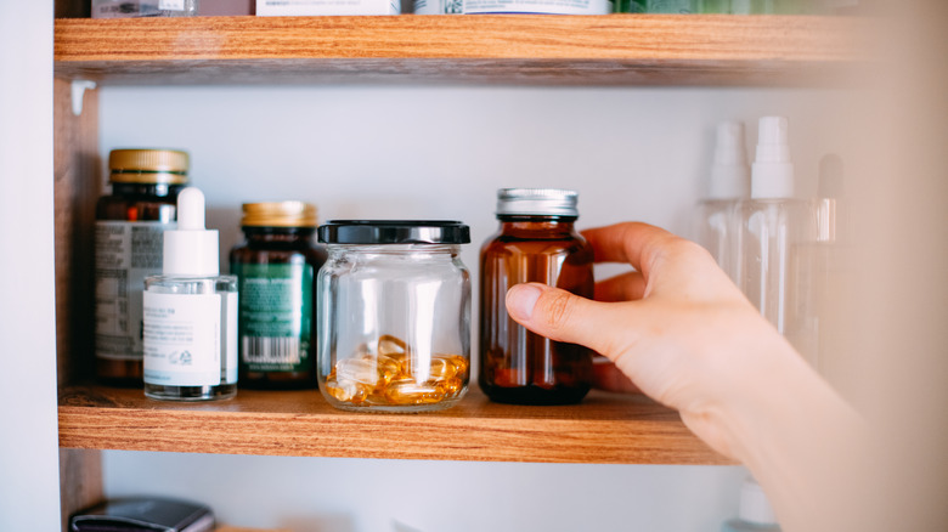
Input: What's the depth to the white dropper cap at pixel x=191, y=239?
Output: 53.2 cm
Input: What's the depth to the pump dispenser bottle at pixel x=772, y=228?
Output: 55.9 cm
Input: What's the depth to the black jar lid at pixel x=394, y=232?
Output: 50.8 cm
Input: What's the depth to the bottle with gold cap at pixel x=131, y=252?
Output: 56.3 cm
